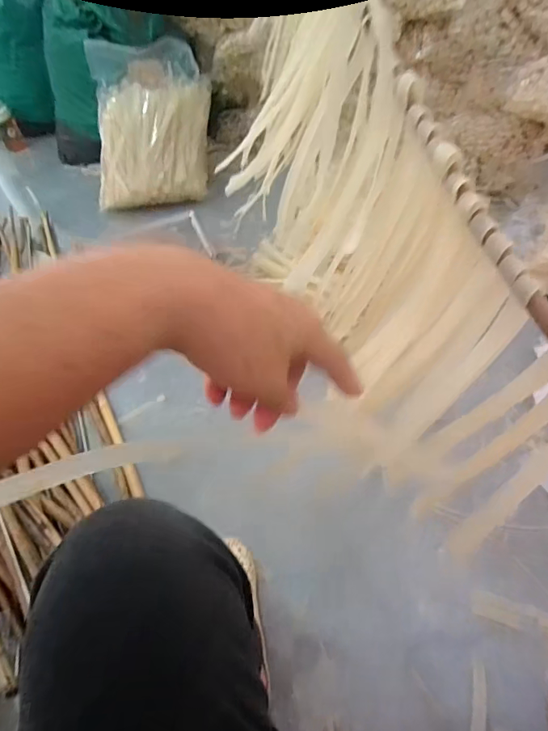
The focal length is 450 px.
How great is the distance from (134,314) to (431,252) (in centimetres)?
32.2

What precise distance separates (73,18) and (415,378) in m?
1.657

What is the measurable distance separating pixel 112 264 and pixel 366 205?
37.6 cm

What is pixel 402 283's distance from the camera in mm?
458

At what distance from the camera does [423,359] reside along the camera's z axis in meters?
0.453

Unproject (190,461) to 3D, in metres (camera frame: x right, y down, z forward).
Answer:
(-0.158, 0.180, 0.846)

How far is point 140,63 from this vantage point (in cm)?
141.3

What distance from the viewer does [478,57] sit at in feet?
4.101

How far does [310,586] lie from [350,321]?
0.458 m

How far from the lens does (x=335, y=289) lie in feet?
1.809

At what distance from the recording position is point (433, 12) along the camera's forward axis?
1194 millimetres

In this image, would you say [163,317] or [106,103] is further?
[106,103]

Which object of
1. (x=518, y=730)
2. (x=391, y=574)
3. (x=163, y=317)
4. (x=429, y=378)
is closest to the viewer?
(x=163, y=317)

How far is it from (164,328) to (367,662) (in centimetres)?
69.3

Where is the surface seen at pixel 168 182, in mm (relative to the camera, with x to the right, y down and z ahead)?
(-330, -573, 1406)

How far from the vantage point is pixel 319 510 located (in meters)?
0.800

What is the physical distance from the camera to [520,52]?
1.190 metres

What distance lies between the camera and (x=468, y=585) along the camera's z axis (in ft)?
2.309

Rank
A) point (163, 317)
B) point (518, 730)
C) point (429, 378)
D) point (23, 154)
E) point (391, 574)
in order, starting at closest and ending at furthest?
point (163, 317) < point (429, 378) < point (518, 730) < point (391, 574) < point (23, 154)

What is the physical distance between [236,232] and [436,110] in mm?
691

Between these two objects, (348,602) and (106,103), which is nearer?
(348,602)

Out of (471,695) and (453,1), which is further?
(453,1)

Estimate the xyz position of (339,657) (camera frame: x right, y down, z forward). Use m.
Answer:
(0.098, 0.439, 0.676)
